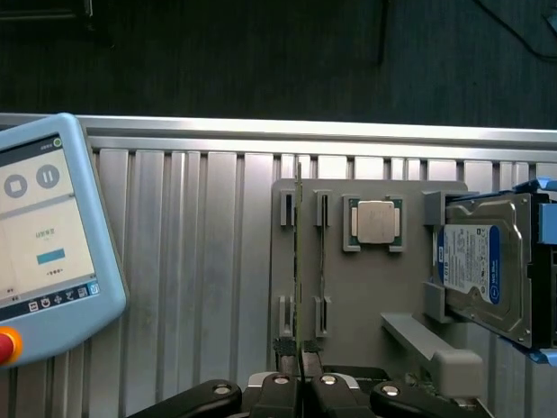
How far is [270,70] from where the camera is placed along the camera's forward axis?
1.236 m

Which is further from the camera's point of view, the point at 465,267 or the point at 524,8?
the point at 524,8

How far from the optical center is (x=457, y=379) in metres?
0.232

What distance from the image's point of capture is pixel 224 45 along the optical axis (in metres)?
1.243

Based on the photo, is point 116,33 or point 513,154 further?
point 116,33

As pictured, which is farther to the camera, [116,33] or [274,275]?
[116,33]

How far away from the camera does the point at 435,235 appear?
357 millimetres

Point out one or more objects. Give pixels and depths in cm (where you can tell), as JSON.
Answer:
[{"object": "processor chip", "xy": [374, 220], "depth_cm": 36.1}, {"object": "grey holder tray", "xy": [371, 293], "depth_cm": 37.1}, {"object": "ram", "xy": [298, 255]}, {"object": "bench", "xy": [192, 265], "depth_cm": 38.1}, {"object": "hard drive", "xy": [483, 265], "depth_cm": 27.5}]

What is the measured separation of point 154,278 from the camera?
38.1 cm

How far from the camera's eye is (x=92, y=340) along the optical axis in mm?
378

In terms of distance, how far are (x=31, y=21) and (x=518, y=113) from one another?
169.9 centimetres

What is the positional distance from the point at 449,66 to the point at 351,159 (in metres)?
1.106

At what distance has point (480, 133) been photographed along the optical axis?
385 millimetres

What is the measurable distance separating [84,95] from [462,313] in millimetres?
1329

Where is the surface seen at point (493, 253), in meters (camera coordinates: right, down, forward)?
(0.161, 0.033, 0.262)

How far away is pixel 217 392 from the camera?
9.6 cm

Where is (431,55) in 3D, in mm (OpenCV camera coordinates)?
(543, -545, 1254)

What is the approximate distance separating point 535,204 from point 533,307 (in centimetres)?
6.6
